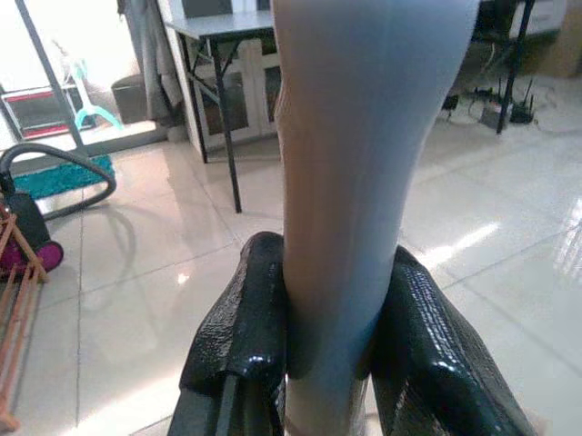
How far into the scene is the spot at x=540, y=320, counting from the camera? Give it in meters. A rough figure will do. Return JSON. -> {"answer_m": 0.91}
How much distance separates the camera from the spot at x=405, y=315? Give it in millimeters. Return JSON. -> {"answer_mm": 68}
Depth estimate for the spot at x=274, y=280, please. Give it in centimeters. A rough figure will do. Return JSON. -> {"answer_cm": 7}
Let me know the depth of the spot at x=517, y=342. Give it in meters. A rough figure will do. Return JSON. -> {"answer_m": 0.87}
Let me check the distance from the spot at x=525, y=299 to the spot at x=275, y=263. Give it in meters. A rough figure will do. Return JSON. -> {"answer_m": 1.09}
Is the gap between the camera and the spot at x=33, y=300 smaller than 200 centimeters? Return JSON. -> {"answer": true}
